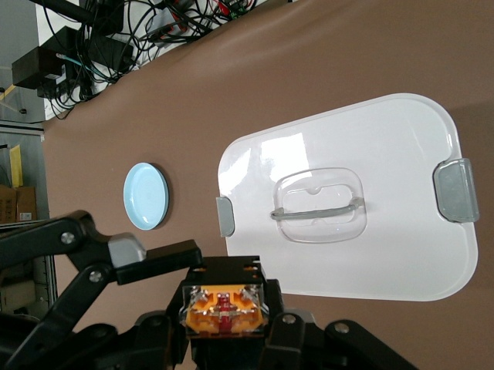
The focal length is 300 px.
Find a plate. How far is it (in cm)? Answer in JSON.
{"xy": [144, 186], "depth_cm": 82.1}
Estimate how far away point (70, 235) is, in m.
0.142
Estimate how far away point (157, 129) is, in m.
0.793
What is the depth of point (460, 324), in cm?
43.3
